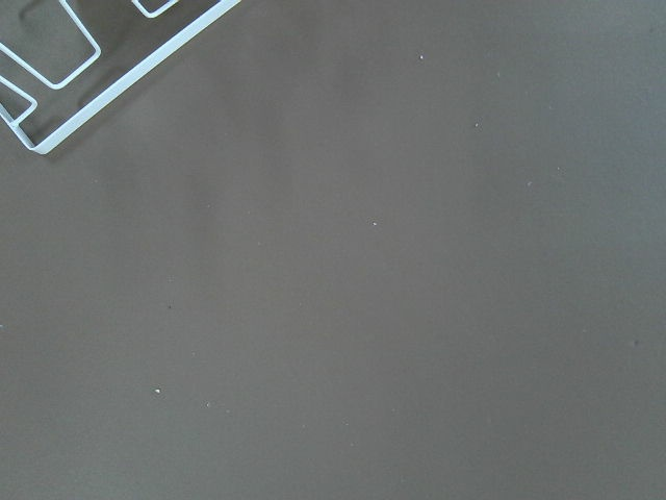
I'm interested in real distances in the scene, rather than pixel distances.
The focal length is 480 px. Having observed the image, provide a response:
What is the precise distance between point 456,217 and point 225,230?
0.173 m

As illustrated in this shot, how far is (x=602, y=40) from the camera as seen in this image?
0.373 m

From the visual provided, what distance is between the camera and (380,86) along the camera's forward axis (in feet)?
1.205

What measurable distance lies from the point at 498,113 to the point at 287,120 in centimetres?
16.1

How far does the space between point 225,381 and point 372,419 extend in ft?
0.366

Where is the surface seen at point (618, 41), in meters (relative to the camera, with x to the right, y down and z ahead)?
(0.221, -0.164, 0.373)

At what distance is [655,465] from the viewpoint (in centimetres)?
36.1

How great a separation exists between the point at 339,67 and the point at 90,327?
0.880 feet

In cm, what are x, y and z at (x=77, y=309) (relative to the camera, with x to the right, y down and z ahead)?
(-18.8, 4.2, 35.5)

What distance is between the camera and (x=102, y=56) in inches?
14.23

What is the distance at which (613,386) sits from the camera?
14.29 inches

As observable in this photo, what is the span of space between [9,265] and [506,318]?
37.0 centimetres

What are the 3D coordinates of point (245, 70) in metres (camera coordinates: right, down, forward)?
(-0.067, -0.138, 0.365)

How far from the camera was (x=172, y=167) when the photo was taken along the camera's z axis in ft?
1.184

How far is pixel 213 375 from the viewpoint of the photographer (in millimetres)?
356

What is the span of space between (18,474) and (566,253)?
43.6cm

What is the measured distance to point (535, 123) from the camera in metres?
0.369

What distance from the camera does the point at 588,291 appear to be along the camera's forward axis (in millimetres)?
365
